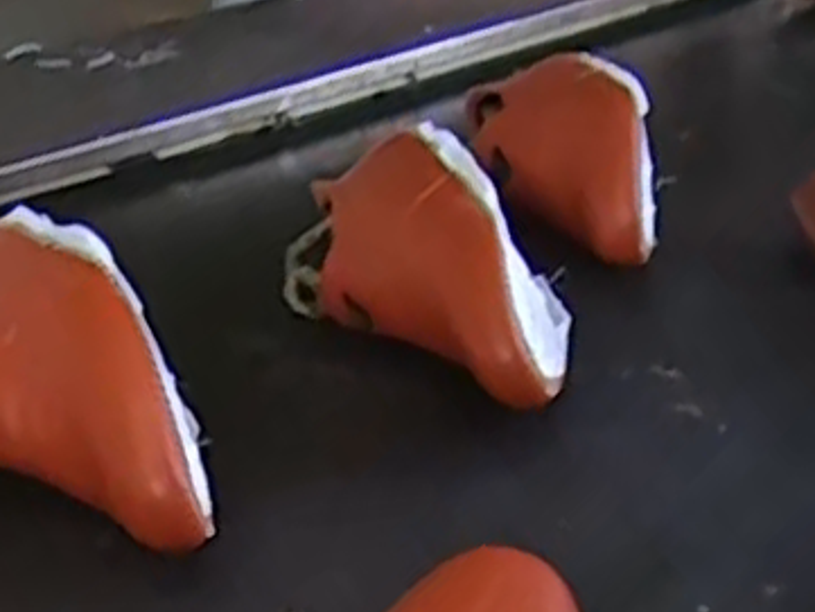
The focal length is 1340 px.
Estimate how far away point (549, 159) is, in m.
0.81
